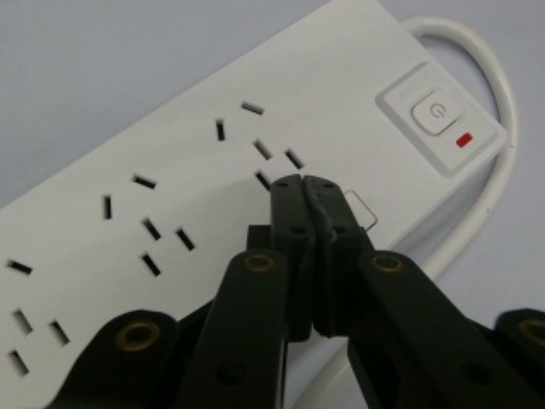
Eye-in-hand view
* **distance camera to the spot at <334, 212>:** 8.6 centimetres
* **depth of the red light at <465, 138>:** 12.7 centimetres
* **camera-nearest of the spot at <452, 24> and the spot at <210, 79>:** The spot at <210, 79>
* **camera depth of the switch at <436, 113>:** 12.8 centimetres
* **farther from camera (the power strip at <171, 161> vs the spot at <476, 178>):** The spot at <476, 178>
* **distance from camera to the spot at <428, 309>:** 6.2 centimetres
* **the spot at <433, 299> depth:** 6.5 centimetres
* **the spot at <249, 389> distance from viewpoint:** 4.8 centimetres
